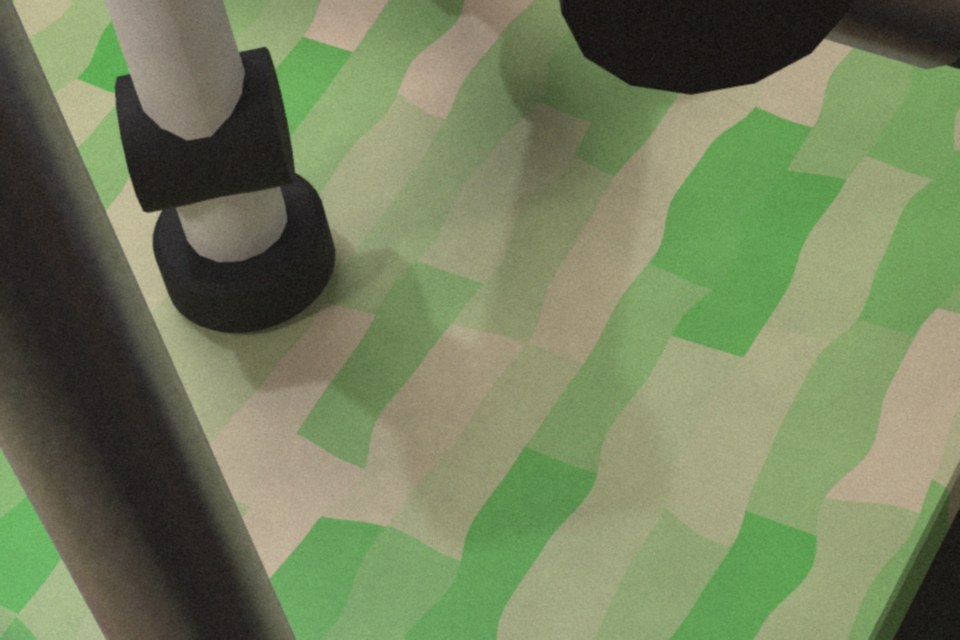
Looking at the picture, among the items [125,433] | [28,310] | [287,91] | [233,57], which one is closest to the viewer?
[28,310]

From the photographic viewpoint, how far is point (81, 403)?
24.99 inches

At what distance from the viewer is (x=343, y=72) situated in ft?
4.333

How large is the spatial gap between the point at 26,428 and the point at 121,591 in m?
0.074

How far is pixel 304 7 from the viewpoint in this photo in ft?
4.447

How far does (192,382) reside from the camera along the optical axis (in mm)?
1205

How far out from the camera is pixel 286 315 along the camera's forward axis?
1213 millimetres

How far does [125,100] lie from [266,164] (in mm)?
68

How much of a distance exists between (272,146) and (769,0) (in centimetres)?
60.9

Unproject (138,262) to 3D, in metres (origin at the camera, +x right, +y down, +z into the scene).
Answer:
(-0.165, -0.028, 1.258)

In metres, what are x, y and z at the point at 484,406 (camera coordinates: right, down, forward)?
(0.002, 0.039, 1.172)

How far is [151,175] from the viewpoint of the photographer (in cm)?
114.4

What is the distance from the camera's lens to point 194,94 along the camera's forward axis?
3.668 ft

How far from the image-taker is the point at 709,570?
1099mm

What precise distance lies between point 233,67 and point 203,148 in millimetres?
39

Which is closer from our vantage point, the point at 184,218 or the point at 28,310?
the point at 28,310

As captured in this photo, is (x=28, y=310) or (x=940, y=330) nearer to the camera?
(x=28, y=310)

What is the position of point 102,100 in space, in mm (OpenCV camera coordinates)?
(-194, -113, 1333)

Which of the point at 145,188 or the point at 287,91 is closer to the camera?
the point at 145,188

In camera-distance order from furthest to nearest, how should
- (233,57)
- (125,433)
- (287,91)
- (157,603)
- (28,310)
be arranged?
(287,91) → (233,57) → (157,603) → (125,433) → (28,310)

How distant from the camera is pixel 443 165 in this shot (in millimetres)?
1270

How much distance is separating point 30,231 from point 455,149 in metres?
0.694

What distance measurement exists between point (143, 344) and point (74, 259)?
4.4 cm
